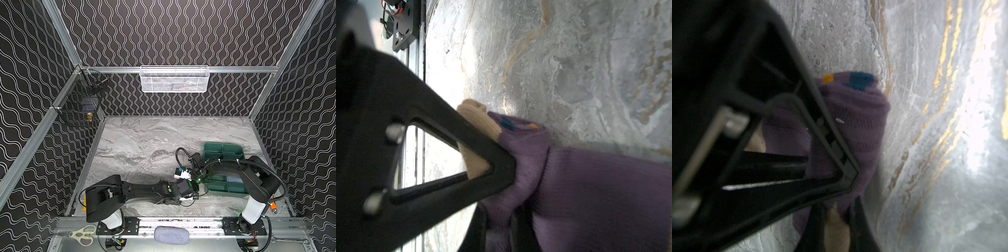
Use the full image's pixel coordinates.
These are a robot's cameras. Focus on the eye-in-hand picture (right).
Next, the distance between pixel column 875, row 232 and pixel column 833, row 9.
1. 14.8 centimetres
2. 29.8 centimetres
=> 1
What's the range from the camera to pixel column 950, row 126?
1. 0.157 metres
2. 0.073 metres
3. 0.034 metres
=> 2
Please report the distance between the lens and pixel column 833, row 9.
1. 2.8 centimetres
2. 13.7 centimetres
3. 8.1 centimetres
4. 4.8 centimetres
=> 3
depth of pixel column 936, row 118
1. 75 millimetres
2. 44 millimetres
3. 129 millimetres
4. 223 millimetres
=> 1
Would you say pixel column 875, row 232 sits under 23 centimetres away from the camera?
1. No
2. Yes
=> 2
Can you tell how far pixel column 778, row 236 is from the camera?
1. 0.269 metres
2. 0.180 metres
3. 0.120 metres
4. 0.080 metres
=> 2
